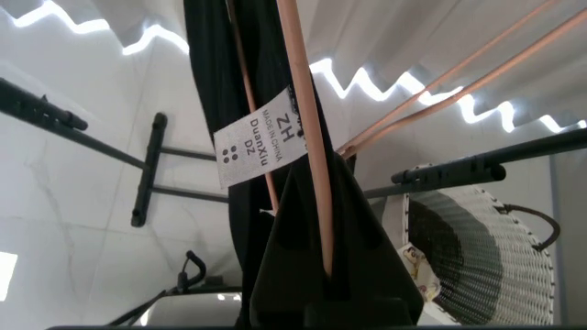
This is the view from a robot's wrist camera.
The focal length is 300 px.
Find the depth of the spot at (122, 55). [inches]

Depth: 41.3 inches.

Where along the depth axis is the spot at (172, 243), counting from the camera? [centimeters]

101.2 centimeters, roughly.

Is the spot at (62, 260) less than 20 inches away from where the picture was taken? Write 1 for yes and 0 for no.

0

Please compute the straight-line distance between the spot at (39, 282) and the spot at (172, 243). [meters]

That's roughly 0.419 meters.

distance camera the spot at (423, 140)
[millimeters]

Approximately 1196 millimeters.

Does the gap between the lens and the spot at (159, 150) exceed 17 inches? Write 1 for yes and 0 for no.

1

